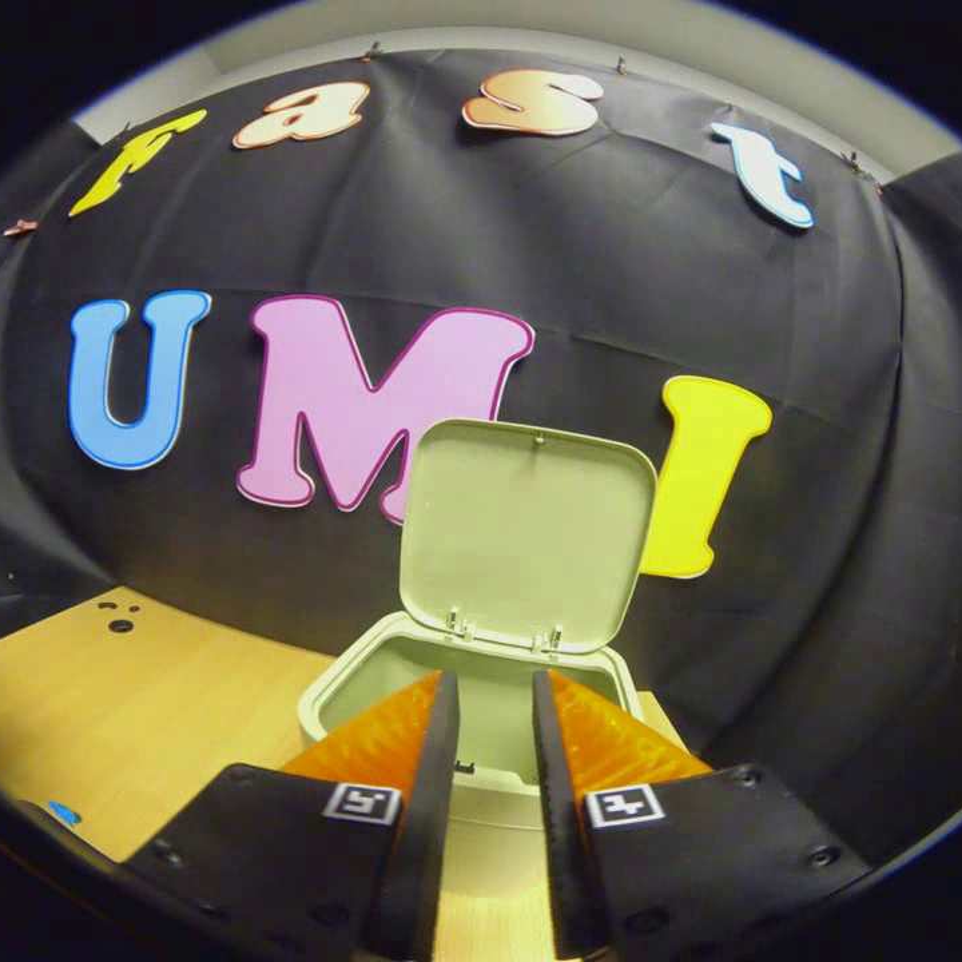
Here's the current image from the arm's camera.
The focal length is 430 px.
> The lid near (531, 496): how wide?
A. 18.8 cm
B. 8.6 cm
A
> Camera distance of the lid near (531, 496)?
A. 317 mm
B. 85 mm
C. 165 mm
A
